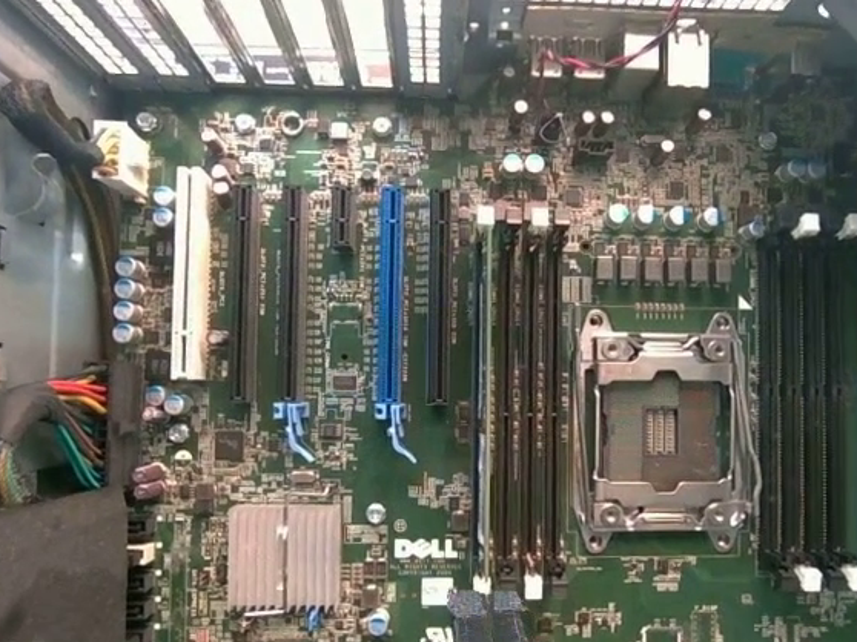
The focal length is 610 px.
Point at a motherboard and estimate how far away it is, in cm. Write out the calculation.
Pixel: (522, 344)
Endpoints: (143, 410), (855, 401)
Span in pixels = sqrt((855 - 143)^2 + (410 - 401)^2) = 712 px
Real span ≈ 30.6 cm
Distance from the camera = focal length * real span / span in pixels = 610 * 30.6 / 712 = 26.2 cm
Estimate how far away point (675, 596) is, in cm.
26.1
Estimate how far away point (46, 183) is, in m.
0.208
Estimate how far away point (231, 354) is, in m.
0.247
